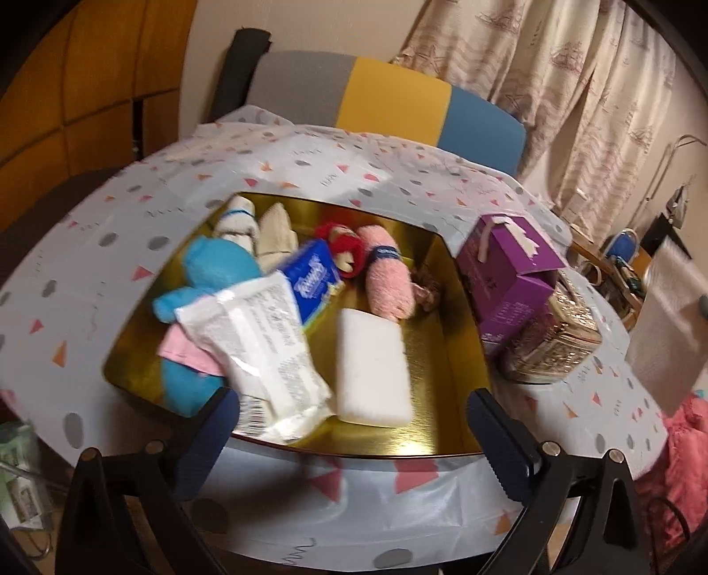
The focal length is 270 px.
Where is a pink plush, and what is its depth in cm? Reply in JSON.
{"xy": [389, 290], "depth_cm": 25.3}
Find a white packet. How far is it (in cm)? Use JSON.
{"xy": [249, 326], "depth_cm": 17.2}
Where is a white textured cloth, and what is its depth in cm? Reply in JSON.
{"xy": [372, 368], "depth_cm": 20.4}
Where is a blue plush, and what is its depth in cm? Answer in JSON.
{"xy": [215, 264], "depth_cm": 19.1}
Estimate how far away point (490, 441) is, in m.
0.082
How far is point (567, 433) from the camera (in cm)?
23.5
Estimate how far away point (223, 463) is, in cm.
15.5
